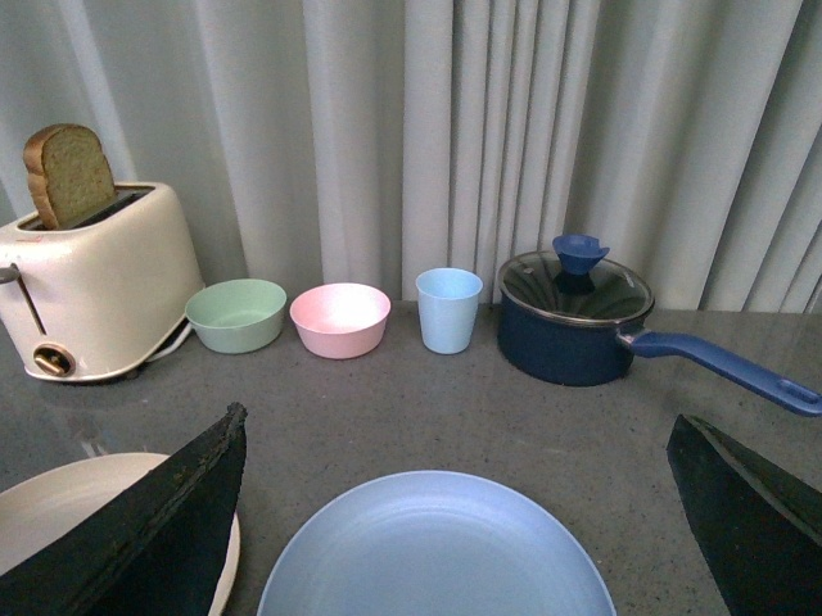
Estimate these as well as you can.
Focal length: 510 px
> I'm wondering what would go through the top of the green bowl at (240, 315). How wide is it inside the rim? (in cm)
10.6
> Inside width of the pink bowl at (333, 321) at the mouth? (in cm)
10.6
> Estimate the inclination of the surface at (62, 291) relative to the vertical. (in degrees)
2
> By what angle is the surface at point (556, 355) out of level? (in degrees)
85
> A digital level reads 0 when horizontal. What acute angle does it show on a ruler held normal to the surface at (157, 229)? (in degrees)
3
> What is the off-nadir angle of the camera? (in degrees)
60
